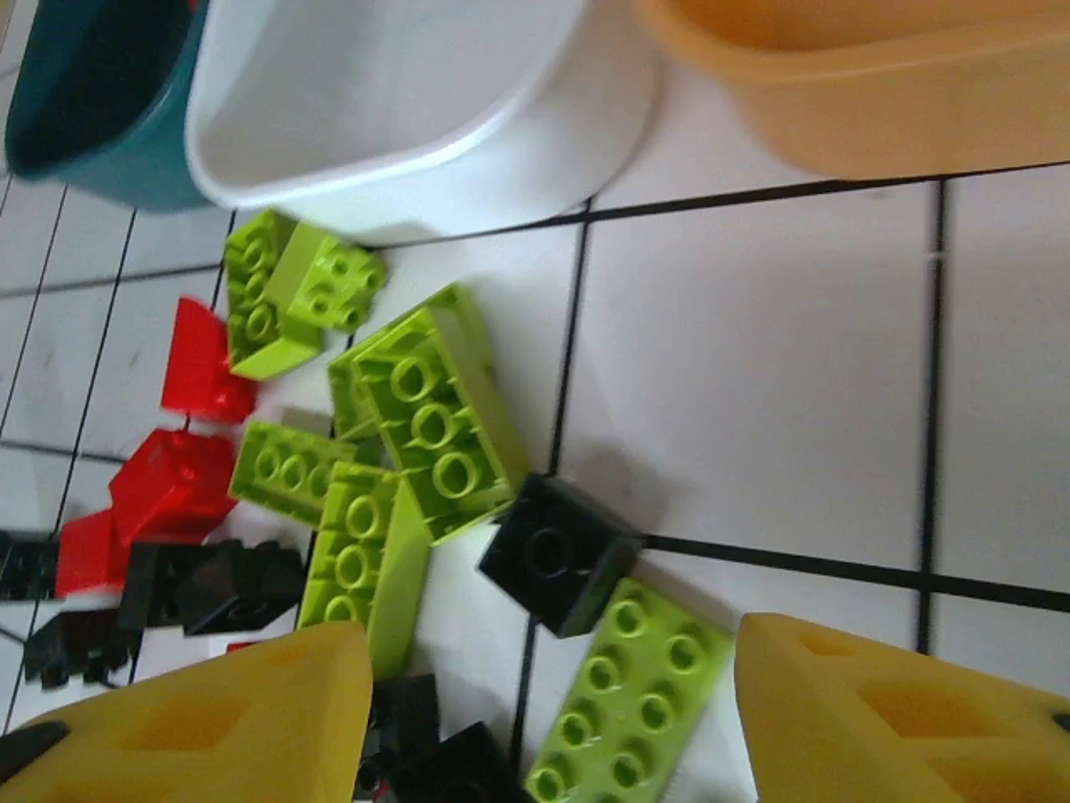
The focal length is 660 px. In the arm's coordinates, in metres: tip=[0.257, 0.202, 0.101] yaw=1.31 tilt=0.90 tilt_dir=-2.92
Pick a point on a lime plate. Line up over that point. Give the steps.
Lime plate: at (627, 705)
Spot straight below the gripper: (721, 633)
Offset right in the image ≈ -0.025 m
Offset up in the image ≈ -0.017 m
Image right, in the arm's axes = (cos(yaw), sin(yaw)) = (cos(1.31), sin(1.31)) = (0.258, 0.966)
Image up, in the arm's axes = (-sin(yaw), cos(yaw)) = (-0.966, 0.258)
Move = offset right × image right + offset up × image up = -0.025 × (0.258, 0.966) + (-0.017) × (-0.966, 0.258) = (0.010, -0.029) m
New position = tip + move = (0.257, 0.202) + (0.010, -0.029) = (0.267, 0.173) m
Distance to move = √(0.010² + (-0.029)²) = 0.031 m
Lined up already (within 0.02 m)? 0.031 ≥ 0.02, so no
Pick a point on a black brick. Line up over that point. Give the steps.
Black brick: at (555, 554)
Spot straight below the gripper: (721, 633)
Offset right in the image ≈ -0.036 m
Offset up in the image ≈ 0.020 m
Image right, in the arm's axes = (cos(yaw), sin(yaw)) = (cos(1.31), sin(1.31)) = (0.258, 0.966)
Image up, in the arm's axes = (-sin(yaw), cos(yaw)) = (-0.966, 0.258)
Move = offset right × image right + offset up × image up = -0.036 × (0.258, 0.966) + 0.020 × (-0.966, 0.258) = (-0.029, -0.030) m
New position = tip + move = (0.257, 0.202) + (-0.029, -0.030) = (0.228, 0.172) m
Distance to move = √((-0.029)² + (-0.030)²) = 0.042 m
Lined up already (within 0.02 m)? 0.042 ≥ 0.02, so no
